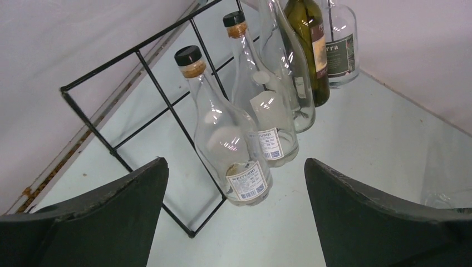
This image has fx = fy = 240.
In a depth map coloured red for near and blue for far, would the round cap at <187, 55> be bluer than the green bottle at <307, 19>? Format: JSON
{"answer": "no"}
If the green bottle at <307, 19> were packed so it is in the same image column as the round cap at <187, 55>, would that mean pushing it right? Format: JSON
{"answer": "no"}
Seen from the camera, is the motion right or left when the hand shifts sideways from where the round cap at <187, 55> is to where the green bottle at <307, 19> is? Format: JSON
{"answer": "right"}
